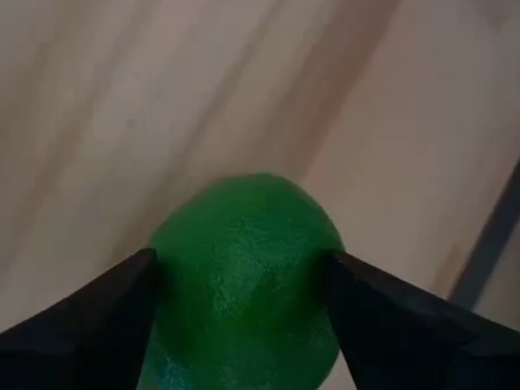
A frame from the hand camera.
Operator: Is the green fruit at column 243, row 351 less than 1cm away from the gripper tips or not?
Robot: no
